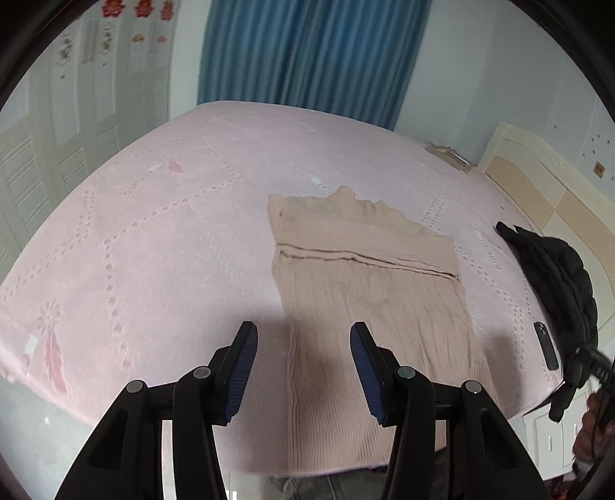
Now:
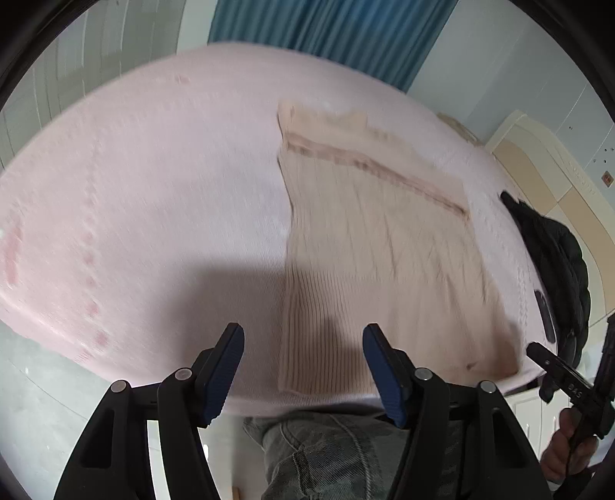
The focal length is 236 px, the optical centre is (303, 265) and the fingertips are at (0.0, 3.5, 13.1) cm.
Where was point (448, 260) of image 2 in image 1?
[432, 340]
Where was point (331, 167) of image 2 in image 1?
[320, 269]
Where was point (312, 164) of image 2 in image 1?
[303, 272]
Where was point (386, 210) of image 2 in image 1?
[372, 307]
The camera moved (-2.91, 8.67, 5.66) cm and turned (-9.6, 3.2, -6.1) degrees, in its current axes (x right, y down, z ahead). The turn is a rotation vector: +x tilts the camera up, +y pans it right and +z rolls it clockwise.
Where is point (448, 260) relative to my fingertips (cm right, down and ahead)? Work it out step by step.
Same point in image 1: (432, 340)
Lens distortion: too large to triangulate
Depth ≈ 28.0 cm
Right of the camera ≈ 19.8 cm
Down from the camera ≈ -0.7 cm
Offset = (right, down, depth) - fingertips = (19.8, -0.7, 28.0) - (0.0, 3.5, 13.1) = (19.8, -4.2, 14.9) cm
Would closing now pinch that exact spot? no
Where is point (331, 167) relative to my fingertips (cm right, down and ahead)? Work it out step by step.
Same point in image 1: (320, 269)
Lens distortion: too large to triangulate
Depth ≈ 30.6 cm
Right of the camera ≈ 3.8 cm
Down from the camera ≈ -13.6 cm
Offset = (right, down, depth) - fingertips = (3.8, -13.6, 30.6) - (0.0, 3.5, 13.1) = (3.8, -17.1, 17.5) cm
Would closing now pinch that exact spot? no
